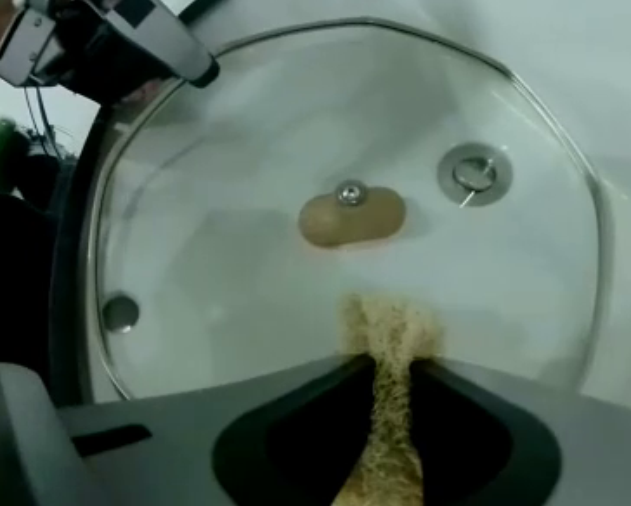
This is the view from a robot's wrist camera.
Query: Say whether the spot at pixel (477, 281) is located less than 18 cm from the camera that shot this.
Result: Yes
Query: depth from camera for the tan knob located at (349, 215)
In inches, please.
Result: 6.9 in
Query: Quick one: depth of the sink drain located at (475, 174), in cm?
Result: 16.6 cm
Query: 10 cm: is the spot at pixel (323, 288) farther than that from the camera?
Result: Yes
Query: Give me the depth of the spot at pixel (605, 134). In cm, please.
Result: 8.7 cm
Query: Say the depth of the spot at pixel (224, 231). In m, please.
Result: 0.229 m
